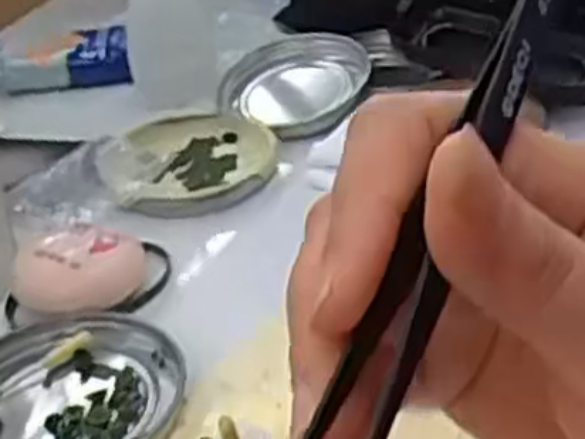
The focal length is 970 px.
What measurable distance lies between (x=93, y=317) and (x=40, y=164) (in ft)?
0.409

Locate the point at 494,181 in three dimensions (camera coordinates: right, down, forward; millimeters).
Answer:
(33, -6, 156)

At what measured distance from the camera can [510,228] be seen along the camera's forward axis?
15.6 centimetres

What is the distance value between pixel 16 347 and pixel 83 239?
0.155 ft

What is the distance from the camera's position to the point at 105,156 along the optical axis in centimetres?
45.2

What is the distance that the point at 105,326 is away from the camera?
35.3cm

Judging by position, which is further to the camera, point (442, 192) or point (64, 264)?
point (64, 264)

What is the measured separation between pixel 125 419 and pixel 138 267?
0.068 m

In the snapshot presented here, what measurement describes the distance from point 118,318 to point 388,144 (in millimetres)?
205

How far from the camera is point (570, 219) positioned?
0.599ft

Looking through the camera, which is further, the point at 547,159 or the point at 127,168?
the point at 127,168

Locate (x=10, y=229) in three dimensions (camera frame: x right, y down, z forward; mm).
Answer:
(-109, 4, 382)

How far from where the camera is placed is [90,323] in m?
0.353

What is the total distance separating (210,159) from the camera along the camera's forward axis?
1.529ft

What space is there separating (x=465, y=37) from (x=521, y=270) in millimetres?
372

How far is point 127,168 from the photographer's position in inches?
17.62

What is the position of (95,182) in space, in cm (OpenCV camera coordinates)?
(-8.7, -1.6, 43.4)

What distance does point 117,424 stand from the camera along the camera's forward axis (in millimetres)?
318

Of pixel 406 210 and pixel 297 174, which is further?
pixel 297 174

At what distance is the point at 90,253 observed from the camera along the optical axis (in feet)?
1.188

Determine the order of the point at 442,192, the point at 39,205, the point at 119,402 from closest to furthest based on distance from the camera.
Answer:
1. the point at 442,192
2. the point at 119,402
3. the point at 39,205

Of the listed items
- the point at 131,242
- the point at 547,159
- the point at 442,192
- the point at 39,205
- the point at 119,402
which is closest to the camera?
the point at 442,192

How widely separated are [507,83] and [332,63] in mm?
337
